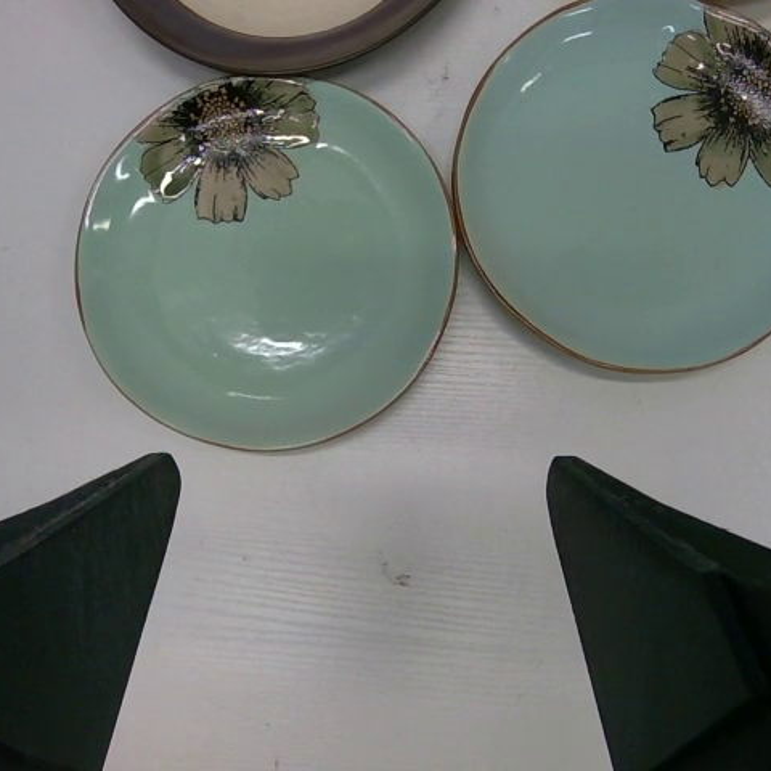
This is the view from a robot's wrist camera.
Question: What's the span of the dark flower along its longest direction?
A. 3 inches
B. 4 inches
Answer: B

Question: In this image, is the dark flower narrower than 5 inches?
A. No
B. Yes
Answer: B

